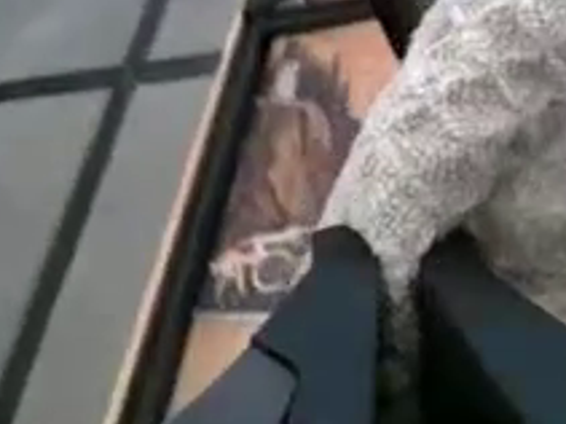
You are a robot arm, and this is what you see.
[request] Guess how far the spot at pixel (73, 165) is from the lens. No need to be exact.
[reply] The z-distance from the camera to the spot at pixel (73, 165) is 2.0m.
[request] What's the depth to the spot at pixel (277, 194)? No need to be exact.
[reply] The spot at pixel (277, 194) appears at a camera distance of 0.6m.
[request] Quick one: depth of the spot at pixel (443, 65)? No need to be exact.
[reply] Along the camera's viewing axis, the spot at pixel (443, 65) is 0.1m out.
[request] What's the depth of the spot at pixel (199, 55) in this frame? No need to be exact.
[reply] From the lens, the spot at pixel (199, 55) is about 2.0m away.
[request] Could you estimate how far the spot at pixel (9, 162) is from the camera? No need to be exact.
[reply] The distance from the camera to the spot at pixel (9, 162) is 2.2m.
